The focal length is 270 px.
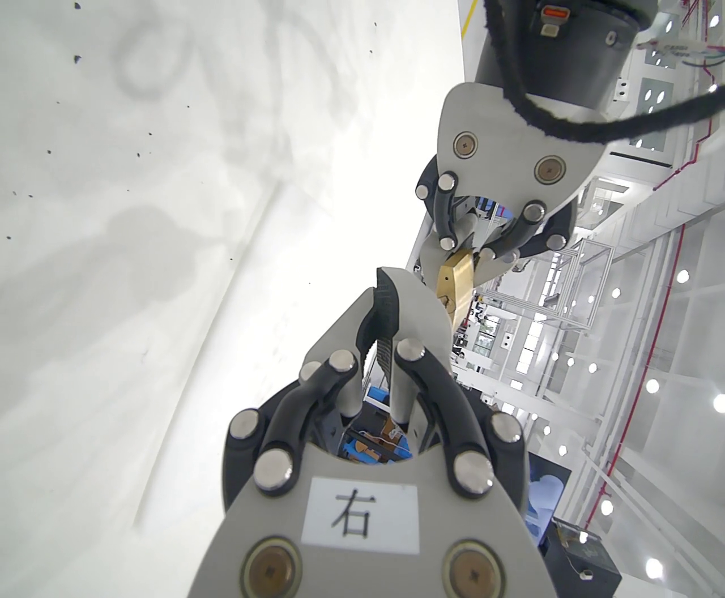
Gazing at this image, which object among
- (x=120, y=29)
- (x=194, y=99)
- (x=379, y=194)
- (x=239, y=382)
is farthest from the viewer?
(x=379, y=194)

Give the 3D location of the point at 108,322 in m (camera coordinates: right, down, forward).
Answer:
(-0.143, 0.018, 0.139)

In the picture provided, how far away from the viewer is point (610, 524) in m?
4.560

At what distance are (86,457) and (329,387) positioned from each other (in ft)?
0.618

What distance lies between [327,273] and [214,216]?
0.487ft

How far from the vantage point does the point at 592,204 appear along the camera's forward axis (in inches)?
246.69

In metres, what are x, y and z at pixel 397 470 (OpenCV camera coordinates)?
(0.008, 0.045, 0.066)

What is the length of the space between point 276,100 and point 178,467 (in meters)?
0.297

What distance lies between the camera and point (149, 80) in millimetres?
119

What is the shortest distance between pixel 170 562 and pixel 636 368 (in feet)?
25.543

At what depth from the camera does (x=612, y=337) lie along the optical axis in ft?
19.484

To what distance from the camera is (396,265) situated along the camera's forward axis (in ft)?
1.673

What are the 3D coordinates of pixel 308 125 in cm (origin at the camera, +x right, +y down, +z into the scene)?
(-4.7, -13.5, 21.5)

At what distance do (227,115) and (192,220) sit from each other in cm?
6.8

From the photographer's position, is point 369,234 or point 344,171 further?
point 369,234

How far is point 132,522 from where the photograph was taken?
182mm

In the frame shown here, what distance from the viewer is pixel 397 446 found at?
2946 millimetres

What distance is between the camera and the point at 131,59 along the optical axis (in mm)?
110

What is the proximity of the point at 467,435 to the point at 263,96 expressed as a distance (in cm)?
22.0

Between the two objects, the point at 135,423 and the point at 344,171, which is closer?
the point at 135,423

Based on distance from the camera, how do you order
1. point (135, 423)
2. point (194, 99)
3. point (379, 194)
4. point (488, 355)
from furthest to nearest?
point (488, 355), point (379, 194), point (135, 423), point (194, 99)

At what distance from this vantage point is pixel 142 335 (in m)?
0.158

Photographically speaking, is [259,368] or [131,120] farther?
[259,368]
